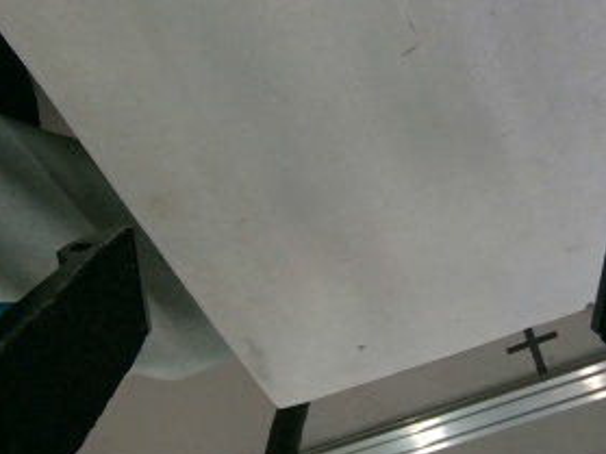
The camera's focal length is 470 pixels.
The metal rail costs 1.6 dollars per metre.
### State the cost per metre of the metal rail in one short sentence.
The metal rail costs 1.6 dollars per metre.

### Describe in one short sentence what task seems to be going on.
The gripper seems to be working close to a large pale sheet or panel, though the exact task is unclear.

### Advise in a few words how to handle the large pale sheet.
Grip it gently by the edge.

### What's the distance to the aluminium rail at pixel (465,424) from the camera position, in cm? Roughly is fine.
91 centimeters

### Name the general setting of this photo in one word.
Indoors

